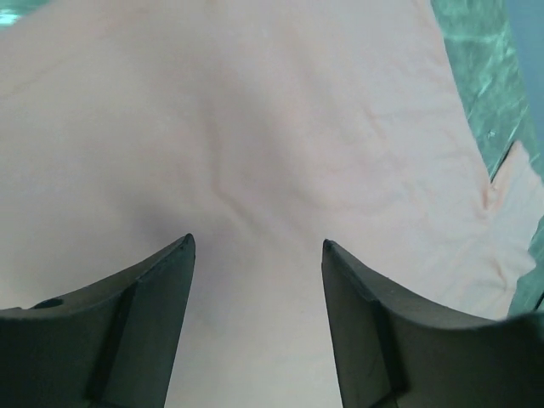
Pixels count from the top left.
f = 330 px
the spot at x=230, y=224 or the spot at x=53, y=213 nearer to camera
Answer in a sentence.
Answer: When the spot at x=230, y=224 and the spot at x=53, y=213 are compared by distance to the camera, the closer is the spot at x=53, y=213.
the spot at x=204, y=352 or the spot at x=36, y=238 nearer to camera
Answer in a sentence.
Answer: When the spot at x=204, y=352 and the spot at x=36, y=238 are compared by distance to the camera, the closer is the spot at x=36, y=238.
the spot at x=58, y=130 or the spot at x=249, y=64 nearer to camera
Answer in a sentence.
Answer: When the spot at x=58, y=130 and the spot at x=249, y=64 are compared by distance to the camera, the closer is the spot at x=58, y=130.
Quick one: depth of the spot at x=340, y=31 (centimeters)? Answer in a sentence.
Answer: The distance between the lens and the spot at x=340, y=31 is 26.4 cm.
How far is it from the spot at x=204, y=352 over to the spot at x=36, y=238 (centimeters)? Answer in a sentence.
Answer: A string stretched from the spot at x=204, y=352 to the spot at x=36, y=238 would measure 14.3 cm.
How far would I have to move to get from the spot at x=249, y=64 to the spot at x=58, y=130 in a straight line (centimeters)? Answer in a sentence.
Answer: From the spot at x=249, y=64 to the spot at x=58, y=130 it is 12.7 cm.
